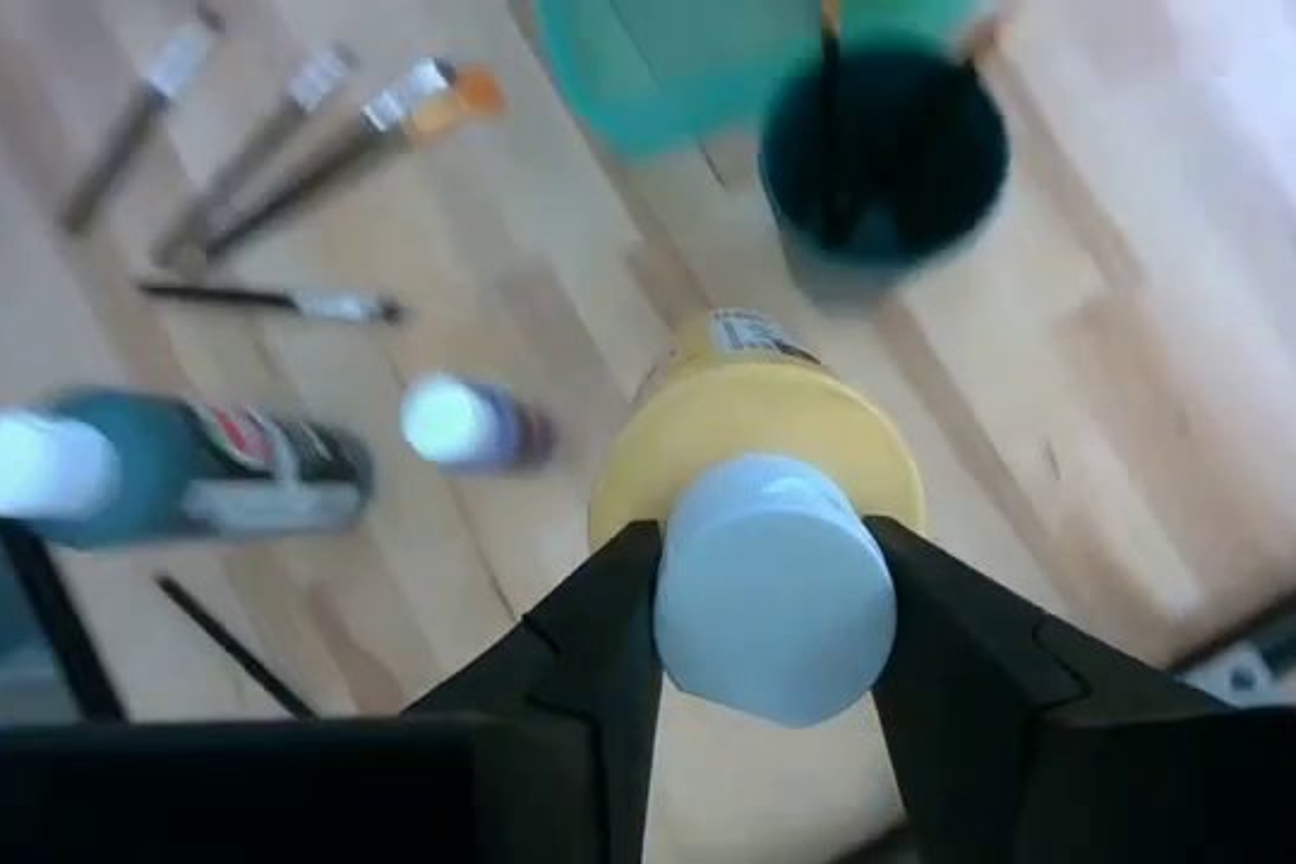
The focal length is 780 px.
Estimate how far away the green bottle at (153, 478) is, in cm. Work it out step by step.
Actual span ≈ 4.3 cm
Edge pixels: (153, 397), (153, 538)
Span in the image = 538 - 397 = 141 px
Distance from the camera = focal length · actual span / span in the image = 780 · 4.3 / 141 = 23.8 cm
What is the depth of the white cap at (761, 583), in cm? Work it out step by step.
Actual span ≈ 2.7 cm
Edge pixels: (666, 551), (893, 627)
Span in the image = √((893 - 666)² + (627 - 551)²) = 239 px
Distance from the camera = focal length · actual span / span in the image = 780 · 2.7 / 239 = 8.8 cm
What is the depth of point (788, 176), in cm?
29.0
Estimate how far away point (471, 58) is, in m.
0.379
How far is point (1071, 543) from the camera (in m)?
0.340
